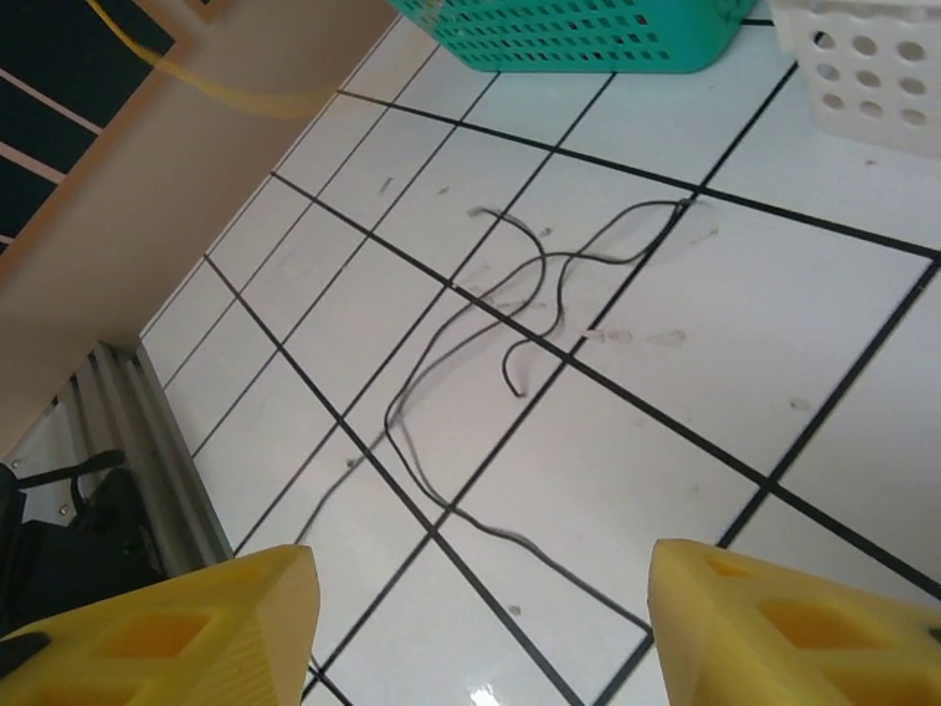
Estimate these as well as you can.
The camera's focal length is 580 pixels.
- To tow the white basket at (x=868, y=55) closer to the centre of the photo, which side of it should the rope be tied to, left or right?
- left
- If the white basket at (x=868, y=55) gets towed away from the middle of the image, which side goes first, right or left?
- right
